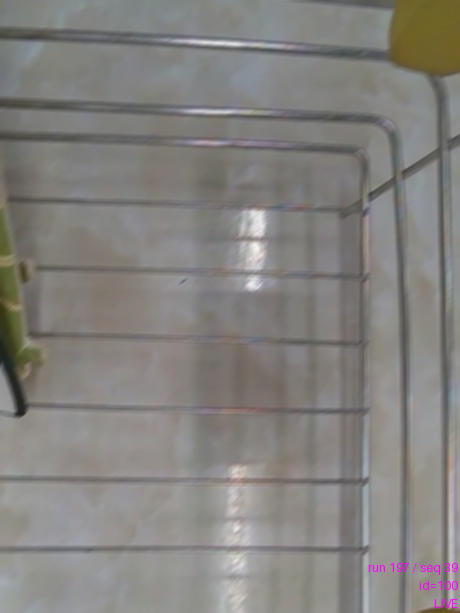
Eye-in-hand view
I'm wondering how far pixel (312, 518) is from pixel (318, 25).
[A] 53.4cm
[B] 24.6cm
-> B
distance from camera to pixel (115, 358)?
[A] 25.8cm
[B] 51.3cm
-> A
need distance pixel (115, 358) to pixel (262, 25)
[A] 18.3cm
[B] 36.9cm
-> A
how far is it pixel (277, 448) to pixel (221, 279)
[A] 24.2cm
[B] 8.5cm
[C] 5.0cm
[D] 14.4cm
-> B
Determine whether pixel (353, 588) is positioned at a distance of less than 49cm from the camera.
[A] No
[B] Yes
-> B
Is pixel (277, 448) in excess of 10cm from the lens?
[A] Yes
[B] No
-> A
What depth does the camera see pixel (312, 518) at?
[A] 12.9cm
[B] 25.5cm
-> B
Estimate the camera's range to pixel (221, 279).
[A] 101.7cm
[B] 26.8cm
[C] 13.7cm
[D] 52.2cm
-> B
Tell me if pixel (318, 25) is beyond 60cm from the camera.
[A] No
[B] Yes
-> A
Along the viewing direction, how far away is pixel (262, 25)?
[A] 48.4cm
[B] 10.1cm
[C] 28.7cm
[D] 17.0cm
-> C
